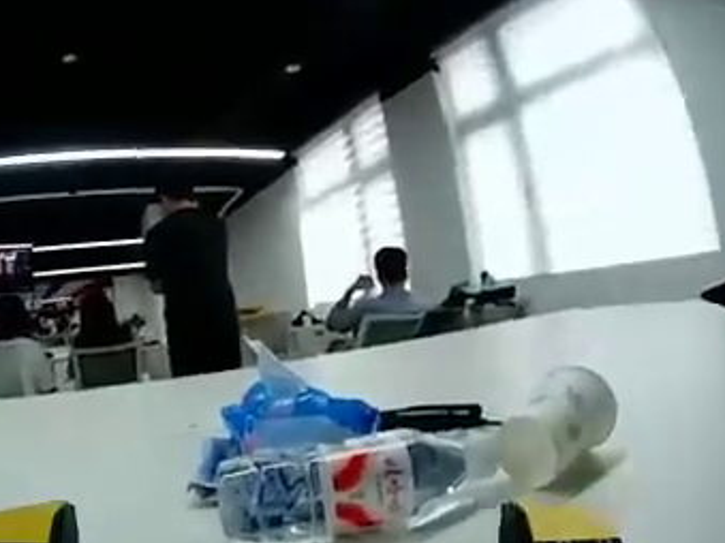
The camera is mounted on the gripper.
Input: Estimate the distance between the camera and the blue tissue pack at [289, 415].
Output: I'd estimate 0.317 m.
Input: In three-dimensional space, how far apart are the blue tissue pack at [289, 415] and the white paper cup at [559, 415]?
Output: I get 0.193 m.
Input: What distance separates the white paper cup at [559, 415] from the camera?
Output: Roughly 0.275 m from the viewpoint.
Input: The surface at [294, 535] to the surface at [1, 450], how far?
Output: They're about 0.456 m apart.
